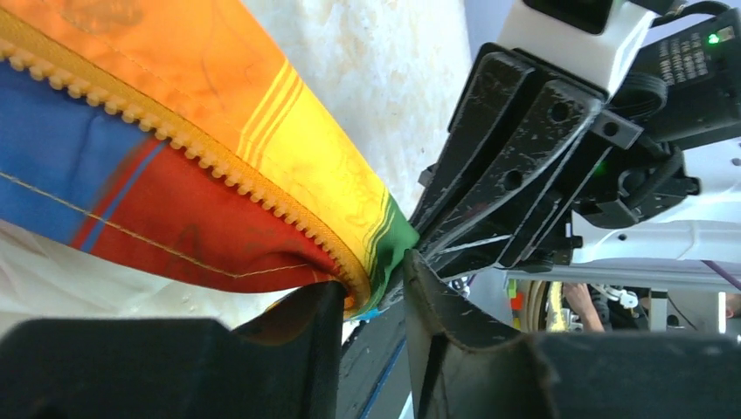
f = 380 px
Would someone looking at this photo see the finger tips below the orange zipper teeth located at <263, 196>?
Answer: yes
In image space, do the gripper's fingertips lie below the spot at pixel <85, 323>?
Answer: no
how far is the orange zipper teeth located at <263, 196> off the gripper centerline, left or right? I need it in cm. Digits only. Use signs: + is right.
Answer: -3.1
